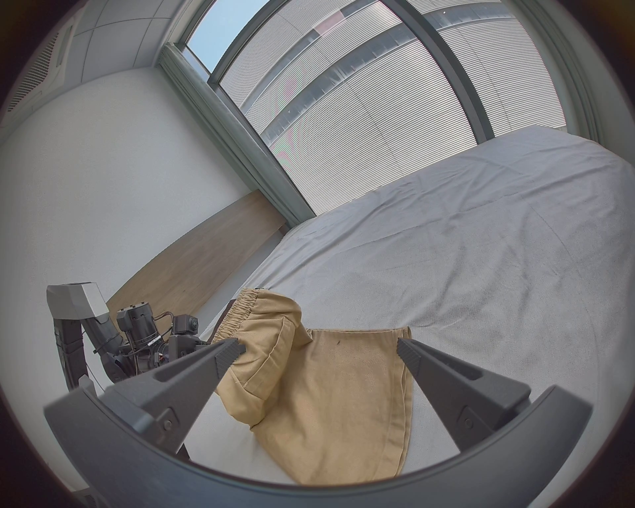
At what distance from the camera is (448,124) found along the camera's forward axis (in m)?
0.721

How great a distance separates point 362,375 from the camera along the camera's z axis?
229 millimetres

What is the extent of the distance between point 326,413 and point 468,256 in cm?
37.1

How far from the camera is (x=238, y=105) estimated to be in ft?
3.687

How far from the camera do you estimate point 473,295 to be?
0.206 m

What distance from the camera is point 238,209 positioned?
1226 millimetres

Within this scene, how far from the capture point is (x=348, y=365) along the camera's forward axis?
260mm

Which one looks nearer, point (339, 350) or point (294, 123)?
point (339, 350)

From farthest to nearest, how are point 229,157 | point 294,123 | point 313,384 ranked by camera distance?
point 229,157 > point 294,123 > point 313,384

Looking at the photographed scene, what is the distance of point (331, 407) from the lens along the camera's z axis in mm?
212

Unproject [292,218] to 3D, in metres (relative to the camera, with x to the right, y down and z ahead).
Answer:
(-0.207, -0.312, 1.471)

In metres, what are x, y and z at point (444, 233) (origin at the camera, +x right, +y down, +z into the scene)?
(0.306, -0.050, 0.352)

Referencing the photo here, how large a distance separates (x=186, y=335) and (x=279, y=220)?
4.435ft

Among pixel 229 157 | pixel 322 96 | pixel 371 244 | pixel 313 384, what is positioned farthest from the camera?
pixel 229 157

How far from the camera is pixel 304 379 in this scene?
11.11 inches

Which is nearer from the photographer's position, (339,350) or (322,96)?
(339,350)

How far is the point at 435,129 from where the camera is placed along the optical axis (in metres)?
0.774

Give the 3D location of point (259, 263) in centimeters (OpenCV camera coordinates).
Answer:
(-42.5, 6.5, 123.9)

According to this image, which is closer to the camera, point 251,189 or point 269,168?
point 269,168

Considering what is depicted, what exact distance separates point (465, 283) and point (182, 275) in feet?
3.873

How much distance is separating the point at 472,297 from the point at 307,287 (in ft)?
1.462

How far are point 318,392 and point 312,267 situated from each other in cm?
45.0

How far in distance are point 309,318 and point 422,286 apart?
10.92 inches
